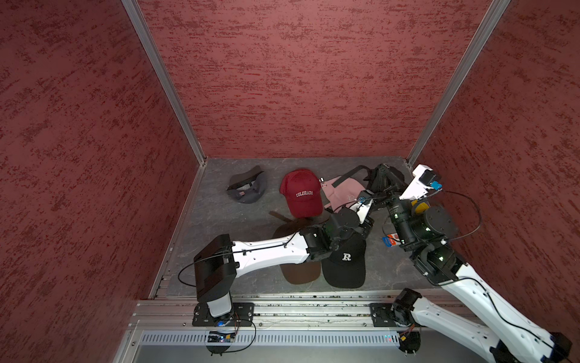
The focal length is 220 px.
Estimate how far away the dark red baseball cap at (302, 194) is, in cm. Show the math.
True size ≈ 19.0 cm
Edges: (282, 194), (322, 194)
Apparent size = 322 - 282 = 40 px
Distance = focal length * true size / apparent size = 220 * 19.0 / 40 = 104.5 cm
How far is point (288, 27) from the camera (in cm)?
76.4
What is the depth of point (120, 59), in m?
0.696
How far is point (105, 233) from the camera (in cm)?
64.0
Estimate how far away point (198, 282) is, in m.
0.455
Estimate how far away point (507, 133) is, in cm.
70.2
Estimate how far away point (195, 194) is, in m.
1.104
